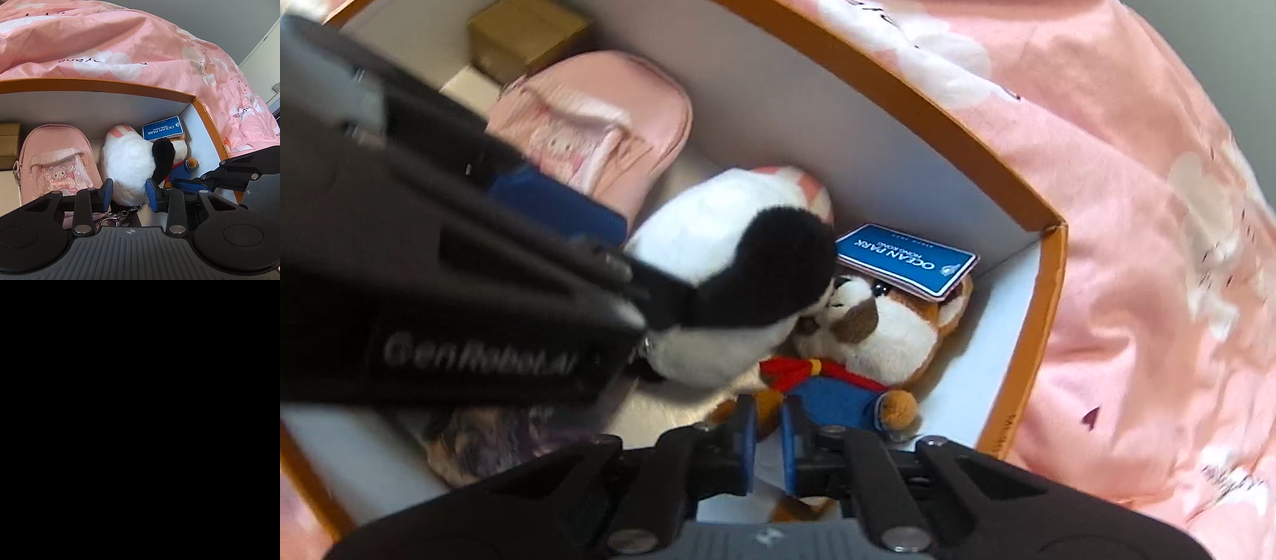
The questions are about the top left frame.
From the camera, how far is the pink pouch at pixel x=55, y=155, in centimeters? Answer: Approximately 14.4 centimeters
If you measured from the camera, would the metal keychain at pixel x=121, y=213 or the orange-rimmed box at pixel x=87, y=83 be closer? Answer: The orange-rimmed box
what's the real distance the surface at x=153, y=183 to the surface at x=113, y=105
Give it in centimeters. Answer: Approximately 10.2 centimeters
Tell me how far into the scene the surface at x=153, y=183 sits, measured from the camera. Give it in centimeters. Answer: Approximately 13.0 centimeters
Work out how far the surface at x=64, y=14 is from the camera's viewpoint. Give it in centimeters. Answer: Approximately 31.4 centimeters
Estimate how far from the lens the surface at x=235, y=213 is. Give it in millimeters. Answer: Approximately 63 millimeters
